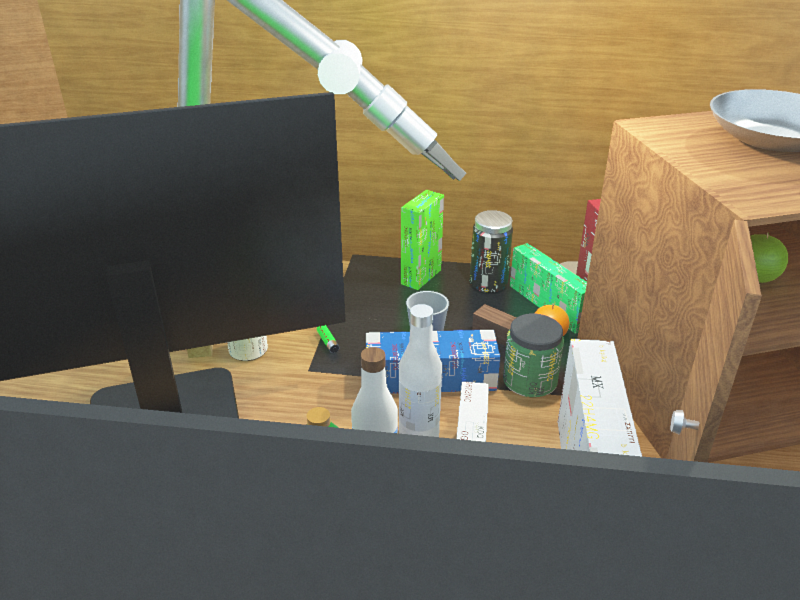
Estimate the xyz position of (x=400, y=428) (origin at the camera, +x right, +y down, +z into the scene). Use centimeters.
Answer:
(0.1, 18.9, 110.7)

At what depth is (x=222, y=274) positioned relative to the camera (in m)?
1.058

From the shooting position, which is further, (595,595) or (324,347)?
(324,347)

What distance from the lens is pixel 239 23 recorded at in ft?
5.105

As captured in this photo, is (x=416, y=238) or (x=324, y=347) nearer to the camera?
(x=324, y=347)

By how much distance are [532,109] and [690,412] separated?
33.24 inches

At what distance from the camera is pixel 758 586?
76.3 centimetres

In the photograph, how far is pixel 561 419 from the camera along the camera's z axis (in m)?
1.119

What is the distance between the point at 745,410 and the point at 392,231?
0.894m

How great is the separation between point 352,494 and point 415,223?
70.4 cm

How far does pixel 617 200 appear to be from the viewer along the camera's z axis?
3.665 ft

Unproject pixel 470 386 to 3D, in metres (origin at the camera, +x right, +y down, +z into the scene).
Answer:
(0.101, 0.124, 1.078)

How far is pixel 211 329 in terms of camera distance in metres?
1.103

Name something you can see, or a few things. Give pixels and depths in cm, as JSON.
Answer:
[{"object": "battery", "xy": [328, 339], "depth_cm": 129.9}, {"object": "jar", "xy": [533, 355], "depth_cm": 114.9}]

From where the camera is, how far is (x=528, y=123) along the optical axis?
1595mm

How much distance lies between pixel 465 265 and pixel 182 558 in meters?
0.852

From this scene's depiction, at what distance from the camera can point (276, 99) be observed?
945 millimetres
